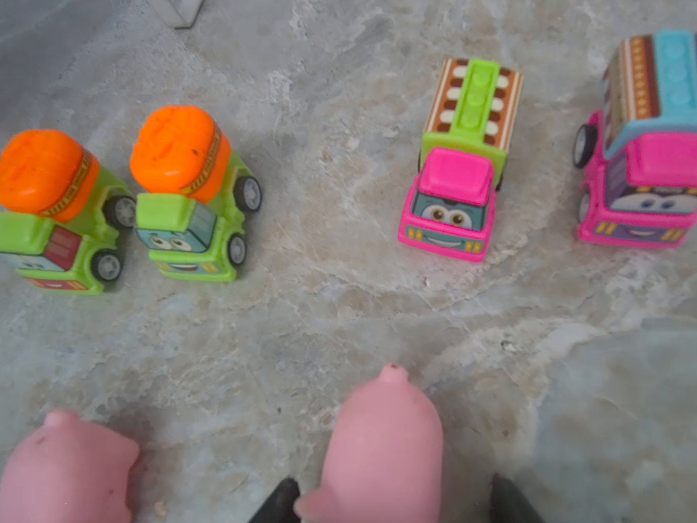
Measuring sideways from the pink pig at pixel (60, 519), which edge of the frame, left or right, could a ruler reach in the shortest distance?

left

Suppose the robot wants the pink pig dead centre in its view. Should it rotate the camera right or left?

left

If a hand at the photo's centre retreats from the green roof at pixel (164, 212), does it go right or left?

right

